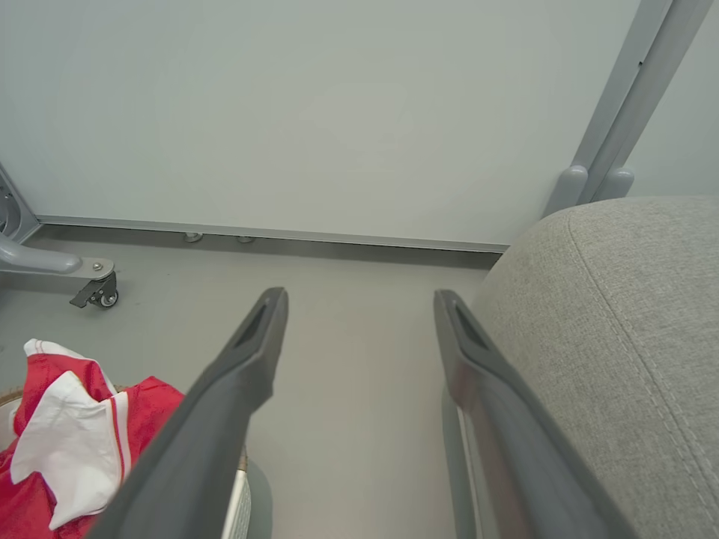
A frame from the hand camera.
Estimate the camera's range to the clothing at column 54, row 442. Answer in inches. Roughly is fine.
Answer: 12 in
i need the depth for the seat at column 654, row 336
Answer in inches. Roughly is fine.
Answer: 8 in
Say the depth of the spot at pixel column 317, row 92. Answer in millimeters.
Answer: 488 mm
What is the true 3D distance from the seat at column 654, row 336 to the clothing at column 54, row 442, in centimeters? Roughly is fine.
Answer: 46 cm
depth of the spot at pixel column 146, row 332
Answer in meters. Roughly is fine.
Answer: 0.58 m
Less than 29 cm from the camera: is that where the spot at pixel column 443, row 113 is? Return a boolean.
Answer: False
